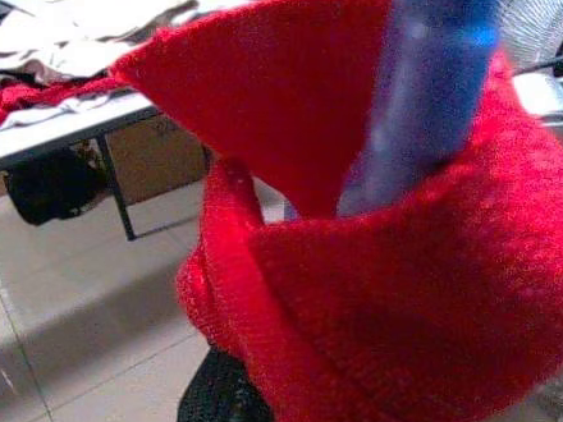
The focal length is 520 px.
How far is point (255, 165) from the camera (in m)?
0.069
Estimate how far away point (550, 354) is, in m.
0.056
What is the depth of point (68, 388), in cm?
116.9
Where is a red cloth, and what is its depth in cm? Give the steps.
Location: (389, 328)
Edge pixels: (230, 11), (497, 409)
Span in pixels = √((497 − 230)² + (409 − 11)²) = 479 px
Physical span ≈ 5.2 cm
Depth = focal length × physical span ÷ span in pixels = 520 × 5.2 ÷ 479 = 5.6 cm
